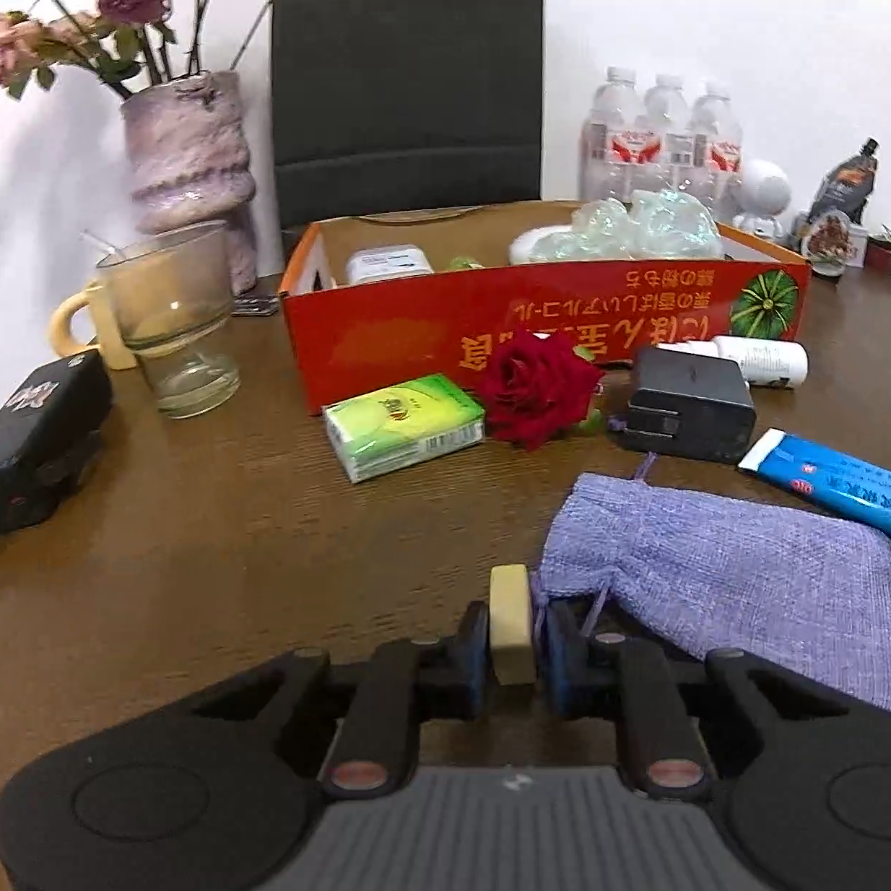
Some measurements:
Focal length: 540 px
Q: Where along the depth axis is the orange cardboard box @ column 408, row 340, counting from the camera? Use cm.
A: 26.2 cm
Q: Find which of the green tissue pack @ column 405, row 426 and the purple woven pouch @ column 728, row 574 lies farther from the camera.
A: the green tissue pack
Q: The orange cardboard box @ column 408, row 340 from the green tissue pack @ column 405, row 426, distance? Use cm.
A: 5.7 cm
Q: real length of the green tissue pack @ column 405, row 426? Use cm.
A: 6.7 cm
